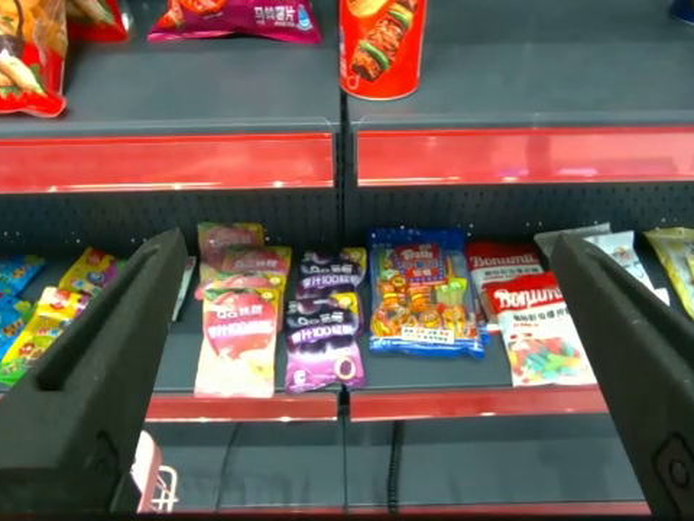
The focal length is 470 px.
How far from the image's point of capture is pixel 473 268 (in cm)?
76.5

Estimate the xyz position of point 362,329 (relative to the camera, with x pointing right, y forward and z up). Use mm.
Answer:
(26, 693, -103)

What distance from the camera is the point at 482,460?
3.168 ft

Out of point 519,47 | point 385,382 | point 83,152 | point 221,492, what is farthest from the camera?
point 221,492

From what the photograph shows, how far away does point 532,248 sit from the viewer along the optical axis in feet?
2.61

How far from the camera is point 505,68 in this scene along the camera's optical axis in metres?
0.40

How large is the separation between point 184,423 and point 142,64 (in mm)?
791

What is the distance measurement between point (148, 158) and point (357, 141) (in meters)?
0.15

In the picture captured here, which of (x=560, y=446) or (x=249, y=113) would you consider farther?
(x=560, y=446)

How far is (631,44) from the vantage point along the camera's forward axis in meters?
0.44

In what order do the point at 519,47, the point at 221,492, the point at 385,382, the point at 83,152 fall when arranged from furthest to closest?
the point at 221,492, the point at 385,382, the point at 519,47, the point at 83,152

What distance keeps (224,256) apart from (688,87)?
0.65 m

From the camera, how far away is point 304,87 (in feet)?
1.26

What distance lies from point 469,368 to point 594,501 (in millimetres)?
543

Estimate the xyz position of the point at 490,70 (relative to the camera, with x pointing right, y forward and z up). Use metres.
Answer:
(0.121, 0.393, 0.158)

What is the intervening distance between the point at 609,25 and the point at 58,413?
567 millimetres

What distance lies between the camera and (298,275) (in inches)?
30.03

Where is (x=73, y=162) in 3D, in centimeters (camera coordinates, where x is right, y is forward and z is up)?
(-20.3, 34.4, 7.2)

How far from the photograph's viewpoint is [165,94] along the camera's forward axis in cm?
37.5

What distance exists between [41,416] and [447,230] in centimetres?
76.7

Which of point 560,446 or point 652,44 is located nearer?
point 652,44

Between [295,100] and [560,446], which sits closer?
[295,100]

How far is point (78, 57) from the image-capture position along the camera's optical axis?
0.44m
